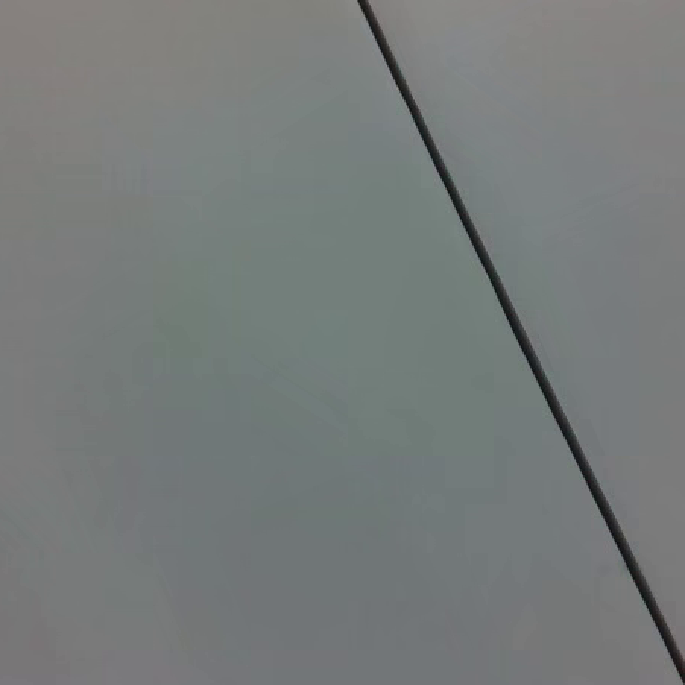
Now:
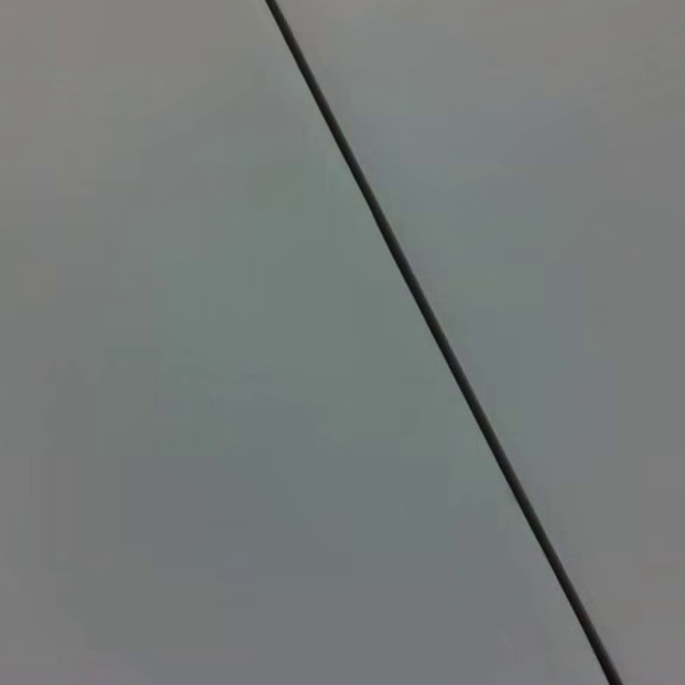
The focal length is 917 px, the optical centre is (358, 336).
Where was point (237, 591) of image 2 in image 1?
[361, 644]
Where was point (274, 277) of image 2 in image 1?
[402, 348]
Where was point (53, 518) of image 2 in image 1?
[196, 564]
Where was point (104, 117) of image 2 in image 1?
[253, 199]
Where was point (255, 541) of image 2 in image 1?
[379, 597]
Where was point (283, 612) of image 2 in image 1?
[403, 667]
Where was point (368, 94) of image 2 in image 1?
[494, 181]
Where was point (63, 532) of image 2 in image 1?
[203, 577]
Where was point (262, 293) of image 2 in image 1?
[390, 363]
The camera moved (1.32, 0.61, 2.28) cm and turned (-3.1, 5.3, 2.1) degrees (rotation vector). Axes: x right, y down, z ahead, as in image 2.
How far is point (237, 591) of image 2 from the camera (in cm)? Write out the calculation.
Match in image 1: (361, 644)
Lens distortion: small
Corrected for the turn = (361, 644) rotated by (3.1, -5.3, -2.1) degrees = (287, 592)
Parallax in x = 287 − 237 = 50 px
Pixels from centre = 287 − 358 = -71 px
Depth = (focal length × move right − pixels from centre × move ahead) / parallax = (917 × 1.32 − (-71) × 2.28) / 50 = (1210.44 − (-161.88)) / 50 = 1372.32 / 50 = 27.4 cm
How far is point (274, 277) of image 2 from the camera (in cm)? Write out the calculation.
Match in image 1: (402, 348)
Lens distortion: small
Corrected for the turn = (402, 348) rotated by (3.1, -5.3, -2.1) degrees = (317, 298)
Parallax in x = 317 − 274 = 43 px
Pixels from centre = 317 − 358 = -41 px
Depth = (focal length × move right − pixels from centre × move ahead) / parallax = (917 × 1.32 − (-41) × 2.28) / 43 = (1210.44 − (-93.48)) / 43 = 1303.92 / 43 = 30.3 cm
